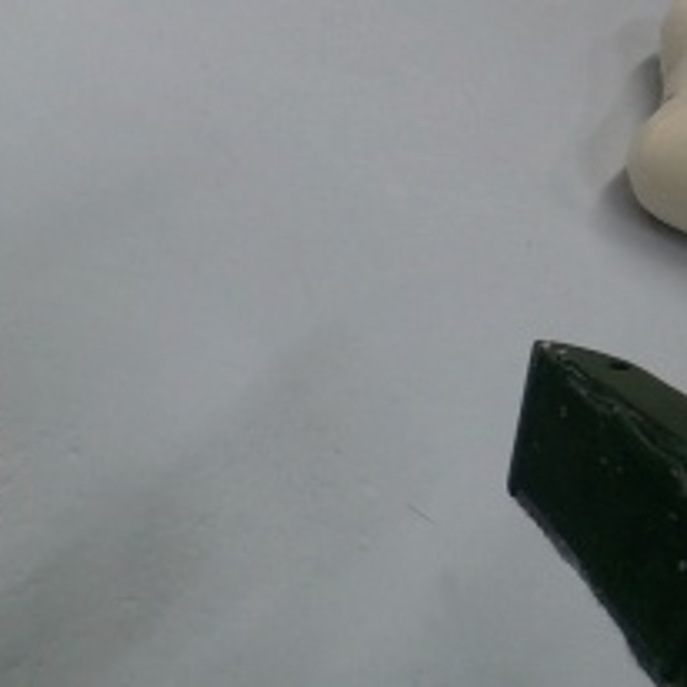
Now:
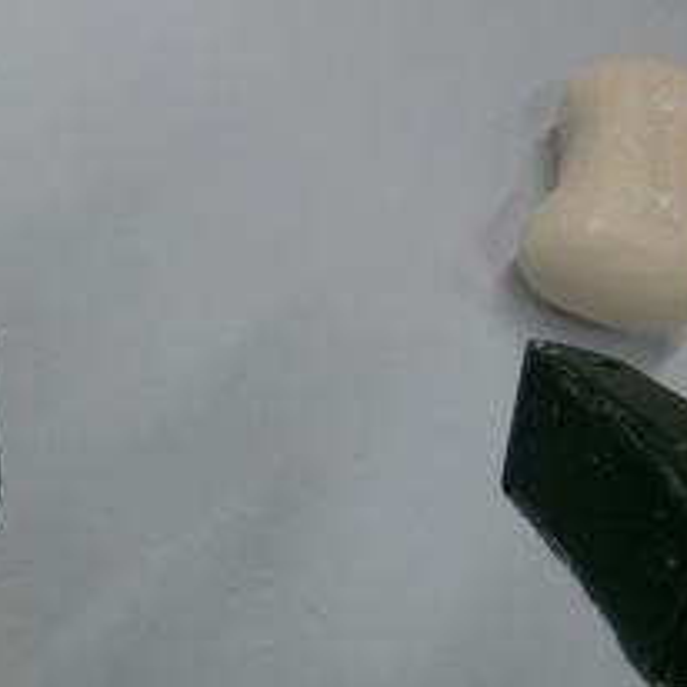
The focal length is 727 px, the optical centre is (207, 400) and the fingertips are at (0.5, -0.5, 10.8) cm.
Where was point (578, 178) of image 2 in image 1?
out of view
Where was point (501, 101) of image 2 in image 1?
[592, 33]
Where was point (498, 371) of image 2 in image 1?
[595, 296]
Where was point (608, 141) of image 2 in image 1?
out of view
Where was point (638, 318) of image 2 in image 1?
out of view
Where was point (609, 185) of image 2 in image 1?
out of view
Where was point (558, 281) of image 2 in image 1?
[671, 196]
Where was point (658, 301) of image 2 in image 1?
out of view
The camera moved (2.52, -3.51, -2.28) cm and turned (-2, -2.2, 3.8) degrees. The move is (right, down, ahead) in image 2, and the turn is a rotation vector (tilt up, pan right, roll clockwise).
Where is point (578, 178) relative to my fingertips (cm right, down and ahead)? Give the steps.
In image 1: out of view, so can't triangulate
Depth ≈ 20.5 cm
Right of the camera = (x - centre x) × depth / focal length = (578 - 207) × 20.5 / 727 = 10.5 cm
Down from the camera = (y - centre y) × depth / focal length = (178 - 400) × 20.5 / 727 = -6.3 cm
Offset = (right, down, depth) - fingertips = (10.5, -6.3, 20.5) - (0.5, -0.5, 10.8) = (10.0, -5.8, 9.7) cm
Between the fingers? no
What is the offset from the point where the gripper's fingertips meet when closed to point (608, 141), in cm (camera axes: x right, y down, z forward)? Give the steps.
In image 1: out of view, so can't triangulate
Depth ≈ 20.6 cm
Right of the camera ≈ 11.5 cm
Down from the camera ≈ -7.4 cm
Offset = (right, down, depth) - fingertips = (11.5, -7.4, 20.6) - (0.5, -0.5, 10.8) = (11.0, -6.9, 9.8) cm
Between the fingers? no
